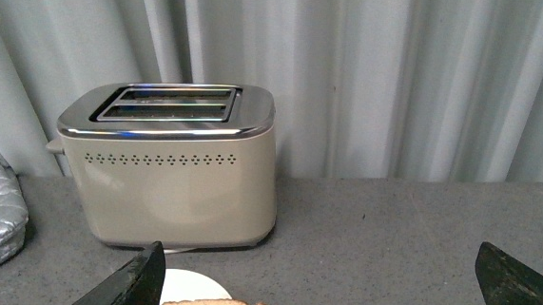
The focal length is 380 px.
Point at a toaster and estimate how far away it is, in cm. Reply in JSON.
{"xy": [172, 160], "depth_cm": 42.0}
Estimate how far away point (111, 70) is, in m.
0.566
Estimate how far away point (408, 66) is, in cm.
59.8
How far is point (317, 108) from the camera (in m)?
0.646
